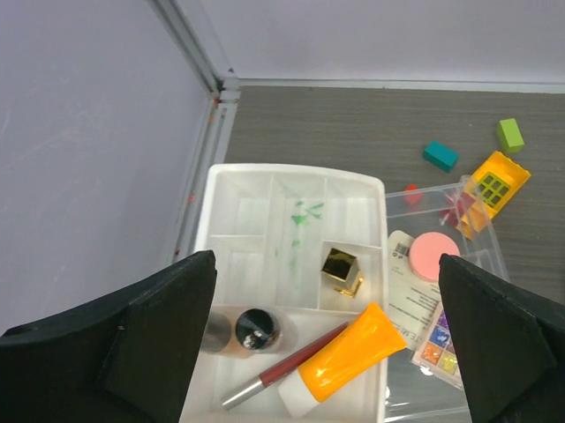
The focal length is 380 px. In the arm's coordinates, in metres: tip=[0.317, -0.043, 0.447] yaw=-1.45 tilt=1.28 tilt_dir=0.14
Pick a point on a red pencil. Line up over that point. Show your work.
Red pencil: pixel (251, 388)
Going straight down, the gripper lands at: (351, 324)
Gap right in the picture ~ -0.092 m
Gap up in the picture ~ -0.051 m
Picture right, in the arm's axes = (cos(yaw), sin(yaw)) = (cos(-1.45), sin(-1.45)) = (0.121, -0.993)
Picture up, in the arm's axes = (-sin(yaw), cos(yaw)) = (0.993, 0.121)
Move = gap right * picture right + gap up * picture up = -0.092 * (0.121, -0.993) + (-0.051) * (0.993, 0.121) = (-0.062, 0.085) m
Target = tip + move = (0.317, -0.043) + (-0.062, 0.085) = (0.255, 0.042) m
Distance to move = sqrt((-0.062)**2 + 0.085**2) = 0.105 m
Lined up before moving (within 0.02 m)? 0.105 >= 0.02, so no
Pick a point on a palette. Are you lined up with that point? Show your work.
Palette: pixel (435, 357)
Going straight down, the gripper lands at: (351, 324)
Gap right in the picture ~ 0.083 m
Gap up in the picture ~ -0.023 m
Picture right, in the arm's axes = (cos(yaw), sin(yaw)) = (cos(-1.45), sin(-1.45)) = (0.121, -0.993)
Picture up, in the arm's axes = (-sin(yaw), cos(yaw)) = (0.993, 0.121)
Move = gap right * picture right + gap up * picture up = 0.083 * (0.121, -0.993) + (-0.023) * (0.993, 0.121) = (-0.013, -0.085) m
Target = tip + move = (0.317, -0.043) + (-0.013, -0.085) = (0.304, -0.128) m
Distance to move = sqrt((-0.013)**2 + (-0.085)**2) = 0.086 m
Lined up (within 0.02 m)? 0.086 >= 0.02, so no
